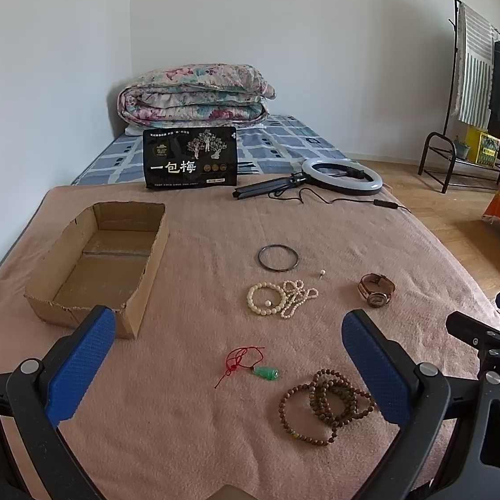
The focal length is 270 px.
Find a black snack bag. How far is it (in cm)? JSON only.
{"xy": [190, 157], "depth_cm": 65.8}
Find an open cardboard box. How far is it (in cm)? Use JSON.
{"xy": [101, 262], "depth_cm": 44.1}
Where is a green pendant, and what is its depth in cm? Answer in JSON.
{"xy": [252, 365], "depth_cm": 29.9}
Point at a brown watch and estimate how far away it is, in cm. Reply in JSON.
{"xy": [376, 290], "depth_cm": 39.2}
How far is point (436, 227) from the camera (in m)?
1.146
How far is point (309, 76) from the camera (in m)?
1.553
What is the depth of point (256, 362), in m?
0.303
